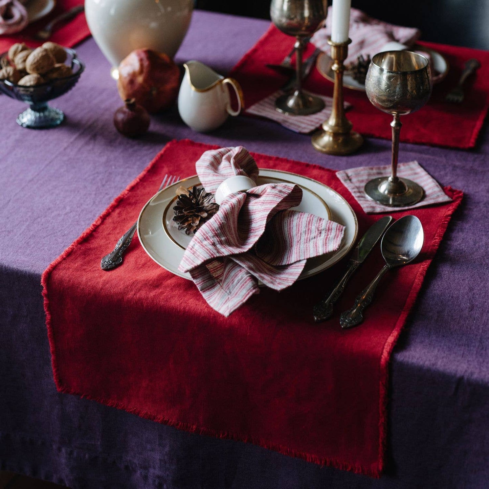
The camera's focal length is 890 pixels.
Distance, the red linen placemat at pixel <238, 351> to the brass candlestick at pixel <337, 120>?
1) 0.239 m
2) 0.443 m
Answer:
2) 0.443 m
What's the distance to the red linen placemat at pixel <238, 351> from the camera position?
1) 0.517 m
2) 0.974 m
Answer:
2) 0.974 m
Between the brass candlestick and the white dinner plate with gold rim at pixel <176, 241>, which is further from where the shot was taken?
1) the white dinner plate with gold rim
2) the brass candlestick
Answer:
2) the brass candlestick
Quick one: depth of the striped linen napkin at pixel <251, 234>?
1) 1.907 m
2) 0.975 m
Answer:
2) 0.975 m
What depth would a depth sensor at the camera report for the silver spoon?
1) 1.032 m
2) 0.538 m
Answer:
1) 1.032 m
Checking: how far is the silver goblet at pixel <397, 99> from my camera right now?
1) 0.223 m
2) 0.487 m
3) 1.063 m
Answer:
3) 1.063 m
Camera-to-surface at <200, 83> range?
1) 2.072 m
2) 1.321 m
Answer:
2) 1.321 m
